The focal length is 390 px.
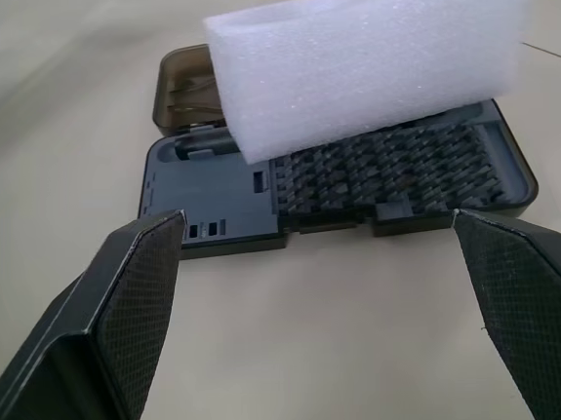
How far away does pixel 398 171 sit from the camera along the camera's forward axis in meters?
0.208

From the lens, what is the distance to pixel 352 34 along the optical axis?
160 millimetres

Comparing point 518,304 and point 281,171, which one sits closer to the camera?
point 518,304

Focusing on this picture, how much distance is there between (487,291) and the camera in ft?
0.291

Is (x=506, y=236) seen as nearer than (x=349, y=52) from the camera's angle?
Yes

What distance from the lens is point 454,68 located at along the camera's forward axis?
192mm

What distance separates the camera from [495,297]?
0.085 metres

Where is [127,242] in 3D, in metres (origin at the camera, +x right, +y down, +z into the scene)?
(-0.028, 0.006, 0.070)

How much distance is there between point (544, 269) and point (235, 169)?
173 millimetres

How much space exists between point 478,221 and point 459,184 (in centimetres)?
11.7

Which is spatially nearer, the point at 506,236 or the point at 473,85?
the point at 506,236

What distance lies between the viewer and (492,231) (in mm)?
86

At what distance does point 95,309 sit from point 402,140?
19.4 centimetres

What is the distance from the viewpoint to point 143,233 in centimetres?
7.4

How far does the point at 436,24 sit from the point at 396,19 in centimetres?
2.1

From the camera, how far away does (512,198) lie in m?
0.190

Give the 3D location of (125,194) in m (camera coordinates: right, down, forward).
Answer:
(-0.100, -0.010, 0.243)

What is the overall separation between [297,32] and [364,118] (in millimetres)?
61

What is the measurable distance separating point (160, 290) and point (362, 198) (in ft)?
0.463

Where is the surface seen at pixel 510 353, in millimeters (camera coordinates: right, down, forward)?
(47, 29, 80)

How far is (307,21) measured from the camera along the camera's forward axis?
0.153 meters
